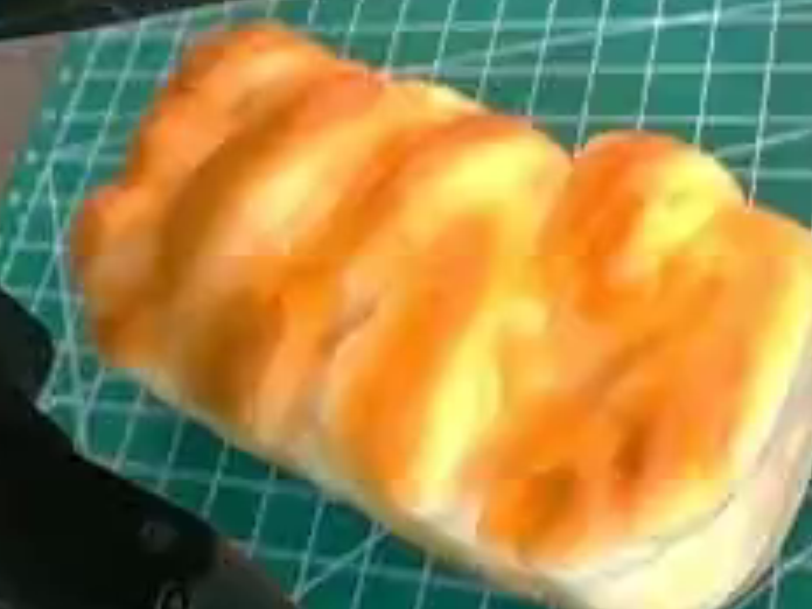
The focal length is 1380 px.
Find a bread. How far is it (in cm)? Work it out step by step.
Pixel: (554, 355)
Endpoints: (365, 504), (548, 138)
Size in the image = √((548 − 365)² + (504 − 138)²) = 409 px
Physical size ≈ 5.2 cm
Distance = focal length × physical size ÷ size in the image = 1380 × 5.2 ÷ 409 = 17.5 cm
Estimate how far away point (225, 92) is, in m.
0.192
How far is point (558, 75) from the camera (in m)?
0.242
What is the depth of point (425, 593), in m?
0.202
